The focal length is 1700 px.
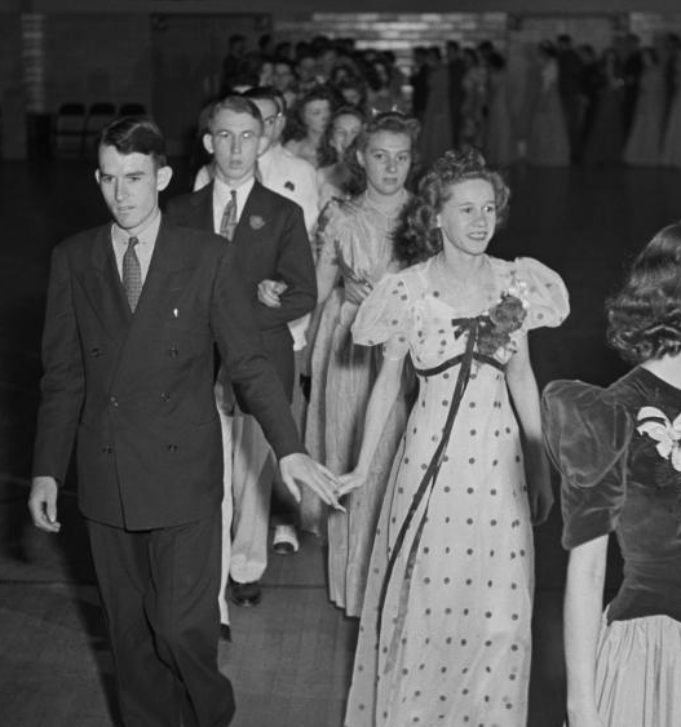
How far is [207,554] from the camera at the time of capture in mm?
3964

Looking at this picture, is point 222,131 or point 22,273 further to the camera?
point 22,273

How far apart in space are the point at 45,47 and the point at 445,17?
5169mm

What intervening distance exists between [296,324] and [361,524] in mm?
782

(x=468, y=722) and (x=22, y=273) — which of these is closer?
(x=468, y=722)

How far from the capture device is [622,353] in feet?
9.44

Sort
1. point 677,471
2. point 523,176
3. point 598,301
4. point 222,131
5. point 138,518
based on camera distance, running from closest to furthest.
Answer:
point 677,471 → point 138,518 → point 222,131 → point 598,301 → point 523,176

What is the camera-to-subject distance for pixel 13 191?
17.2 meters

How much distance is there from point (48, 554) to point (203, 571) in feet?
7.08

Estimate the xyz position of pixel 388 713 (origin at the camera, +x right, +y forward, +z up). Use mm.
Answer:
(110, 3936, -805)

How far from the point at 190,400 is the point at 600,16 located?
60.7 ft

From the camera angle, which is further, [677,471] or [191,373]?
[191,373]

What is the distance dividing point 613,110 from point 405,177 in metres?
15.7

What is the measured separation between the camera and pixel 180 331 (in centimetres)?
384

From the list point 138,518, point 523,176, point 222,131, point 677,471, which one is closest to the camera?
point 677,471

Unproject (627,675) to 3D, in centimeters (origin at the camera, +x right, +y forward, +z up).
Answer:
(49, 292, -53)

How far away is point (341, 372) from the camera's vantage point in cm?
546

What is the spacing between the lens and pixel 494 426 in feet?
12.9

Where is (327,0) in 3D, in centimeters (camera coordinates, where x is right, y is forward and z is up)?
(-16, 2134, 456)

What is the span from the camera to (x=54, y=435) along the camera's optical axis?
3.91 metres

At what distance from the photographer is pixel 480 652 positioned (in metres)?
3.93

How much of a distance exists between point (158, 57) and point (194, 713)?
1870 centimetres

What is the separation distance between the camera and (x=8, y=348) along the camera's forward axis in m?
9.45
